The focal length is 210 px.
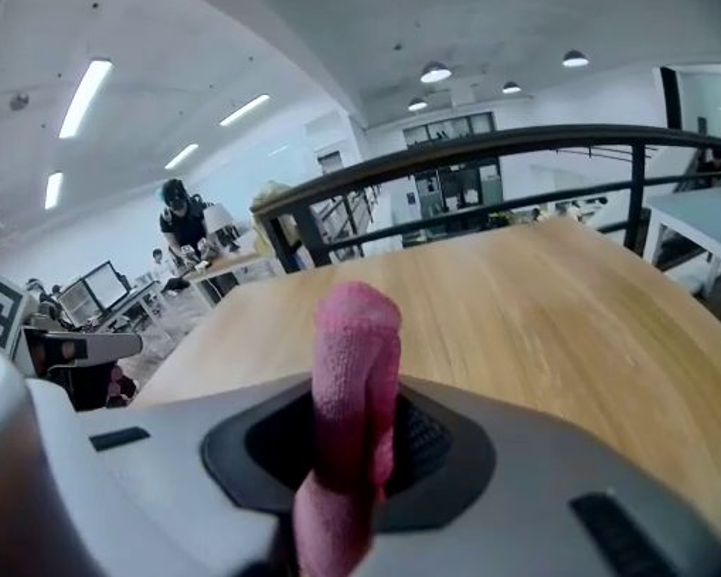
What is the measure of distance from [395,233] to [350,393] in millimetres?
674

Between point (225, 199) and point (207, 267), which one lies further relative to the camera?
point (225, 199)

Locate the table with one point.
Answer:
[557, 325]

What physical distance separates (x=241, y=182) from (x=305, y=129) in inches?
82.55

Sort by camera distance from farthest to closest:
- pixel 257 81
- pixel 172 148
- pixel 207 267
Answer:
pixel 172 148 → pixel 257 81 → pixel 207 267

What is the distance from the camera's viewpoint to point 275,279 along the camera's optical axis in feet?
2.31

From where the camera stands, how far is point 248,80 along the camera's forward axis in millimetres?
2731

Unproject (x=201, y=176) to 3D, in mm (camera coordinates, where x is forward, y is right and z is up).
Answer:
(4394, -4246, 2916)

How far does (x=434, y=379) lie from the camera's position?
0.27 metres

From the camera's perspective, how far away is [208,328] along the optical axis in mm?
546

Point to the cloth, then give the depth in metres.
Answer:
(354,360), 0.081 metres

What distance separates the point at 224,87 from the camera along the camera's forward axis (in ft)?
8.66

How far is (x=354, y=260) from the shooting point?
643mm

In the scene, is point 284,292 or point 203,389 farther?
point 284,292

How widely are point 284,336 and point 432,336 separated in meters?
0.29

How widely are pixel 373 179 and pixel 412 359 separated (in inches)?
20.67

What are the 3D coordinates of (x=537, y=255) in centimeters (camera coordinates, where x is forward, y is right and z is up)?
(38.7, 38.5, 6.2)

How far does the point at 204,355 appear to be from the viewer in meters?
0.44

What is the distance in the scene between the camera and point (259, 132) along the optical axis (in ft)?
12.95
